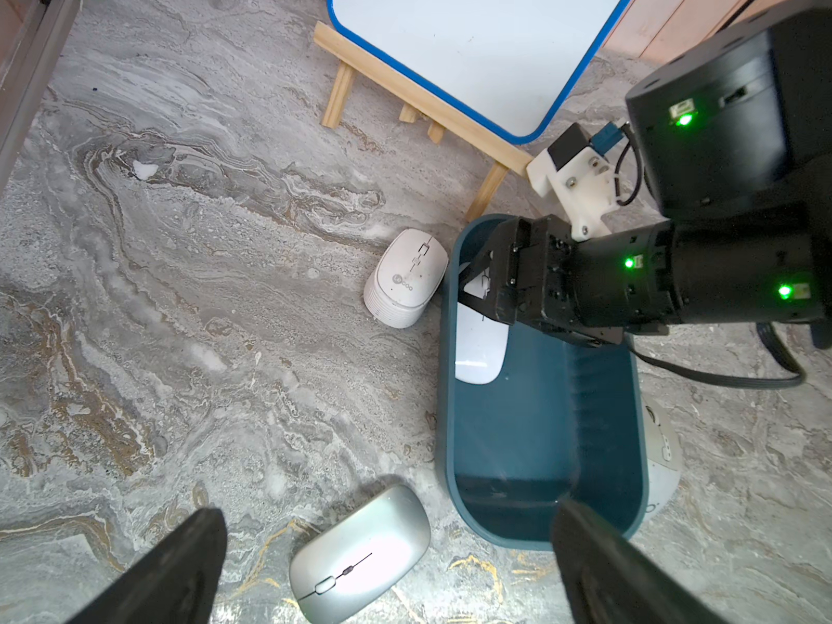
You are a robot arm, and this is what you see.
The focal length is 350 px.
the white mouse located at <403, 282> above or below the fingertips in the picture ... above
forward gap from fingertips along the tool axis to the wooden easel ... 27.4 centimeters
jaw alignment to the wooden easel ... right 2.7 centimeters / up 10.4 centimeters
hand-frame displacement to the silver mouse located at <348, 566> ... left 3.2 centimeters / down 17.9 centimeters / forward 8.8 centimeters
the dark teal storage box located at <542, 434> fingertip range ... 27.0 centimeters
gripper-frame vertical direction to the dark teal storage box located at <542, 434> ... down
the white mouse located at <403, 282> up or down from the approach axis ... down
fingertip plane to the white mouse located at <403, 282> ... 22.3 centimeters
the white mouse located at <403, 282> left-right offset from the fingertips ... right 1.1 centimeters
